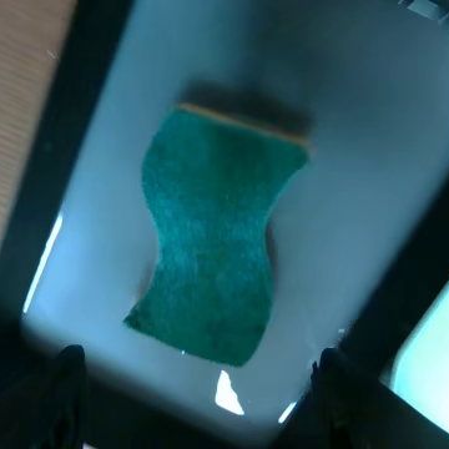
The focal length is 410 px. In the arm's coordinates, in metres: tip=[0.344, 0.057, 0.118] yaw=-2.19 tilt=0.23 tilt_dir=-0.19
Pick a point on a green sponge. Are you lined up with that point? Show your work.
Green sponge: at (221, 164)
Going straight down, the gripper lands at: (219, 247)
Gap right in the picture: about -0.001 m
Gap up in the picture: about 0.039 m
Picture right, in the arm's axes = (cos(yaw), sin(yaw)) = (cos(-2.19), sin(-2.19)) = (-0.580, -0.814)
Picture up, in the arm's axes = (-sin(yaw), cos(yaw)) = (0.814, -0.580)
Move = gap right * picture right + gap up * picture up = -0.001 * (-0.580, -0.814) + 0.039 * (0.814, -0.580) = (0.032, -0.022) m
New position = tip + move = (0.344, 0.057) + (0.032, -0.022) = (0.376, 0.035) m
Length of the move = sqrt(0.032^2 + (-0.022)^2) = 0.039 m
Lined up (within 0.02 m)? 0.039 >= 0.02, so no
